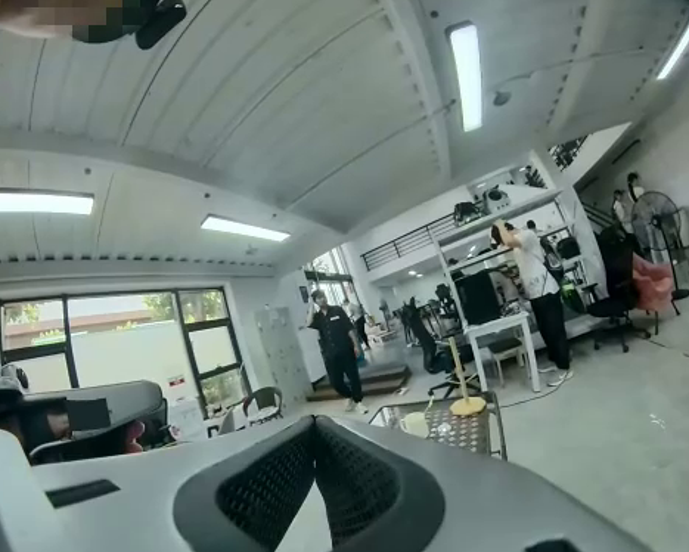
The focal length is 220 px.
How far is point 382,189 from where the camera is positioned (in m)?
3.280

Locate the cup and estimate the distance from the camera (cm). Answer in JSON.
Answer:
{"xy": [415, 425], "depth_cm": 73.3}

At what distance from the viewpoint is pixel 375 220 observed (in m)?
3.825

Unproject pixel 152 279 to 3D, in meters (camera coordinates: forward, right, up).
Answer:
(2.559, -2.754, 0.038)

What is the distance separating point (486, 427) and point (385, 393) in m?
2.487

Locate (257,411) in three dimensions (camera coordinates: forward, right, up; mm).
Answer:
(2424, -1123, -1751)

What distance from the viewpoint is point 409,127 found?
2156 millimetres

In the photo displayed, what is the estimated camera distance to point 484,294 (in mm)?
1972

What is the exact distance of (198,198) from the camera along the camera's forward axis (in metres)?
2.014

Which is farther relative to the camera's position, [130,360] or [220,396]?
[220,396]

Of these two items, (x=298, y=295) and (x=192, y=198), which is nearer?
(x=192, y=198)

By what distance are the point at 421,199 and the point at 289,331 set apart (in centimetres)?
319.2

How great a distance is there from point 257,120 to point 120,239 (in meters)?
2.052

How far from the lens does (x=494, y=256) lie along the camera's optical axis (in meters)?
2.515

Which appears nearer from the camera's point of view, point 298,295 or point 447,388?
point 447,388

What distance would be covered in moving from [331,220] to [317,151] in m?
1.529

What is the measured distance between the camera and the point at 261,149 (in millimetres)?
1841

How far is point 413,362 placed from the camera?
3.893 m
